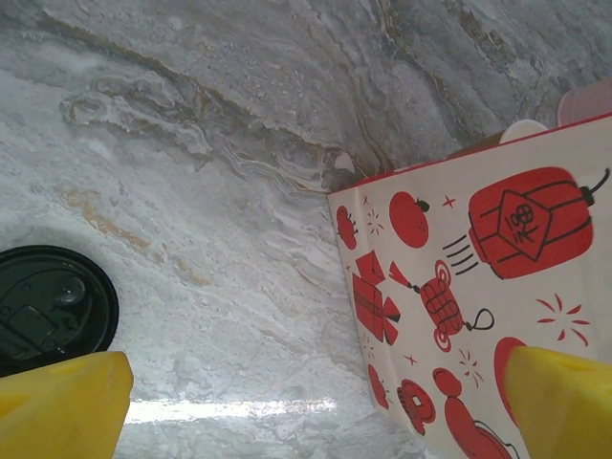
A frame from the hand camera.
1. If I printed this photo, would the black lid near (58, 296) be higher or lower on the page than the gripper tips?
Higher.
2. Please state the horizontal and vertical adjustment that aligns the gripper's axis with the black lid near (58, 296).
Left by 170 mm, then down by 75 mm.
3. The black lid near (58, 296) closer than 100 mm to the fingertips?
No.
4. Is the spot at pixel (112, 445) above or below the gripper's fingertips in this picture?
Below.
